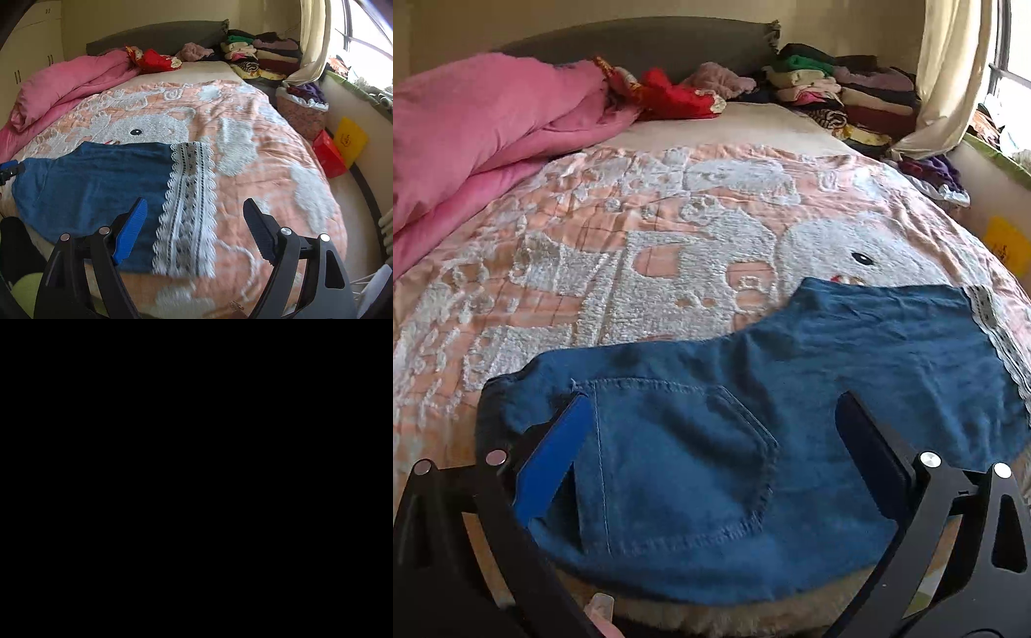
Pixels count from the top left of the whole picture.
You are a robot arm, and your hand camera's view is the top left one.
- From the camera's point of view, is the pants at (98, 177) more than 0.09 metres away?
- yes
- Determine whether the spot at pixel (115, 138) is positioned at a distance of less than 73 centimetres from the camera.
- yes
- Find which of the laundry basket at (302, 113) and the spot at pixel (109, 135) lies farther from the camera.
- the laundry basket at (302, 113)
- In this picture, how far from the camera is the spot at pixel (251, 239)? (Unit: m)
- 0.17 metres
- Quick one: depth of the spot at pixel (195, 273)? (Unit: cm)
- 13 centimetres
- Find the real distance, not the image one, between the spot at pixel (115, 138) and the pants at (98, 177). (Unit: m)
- 0.13 metres
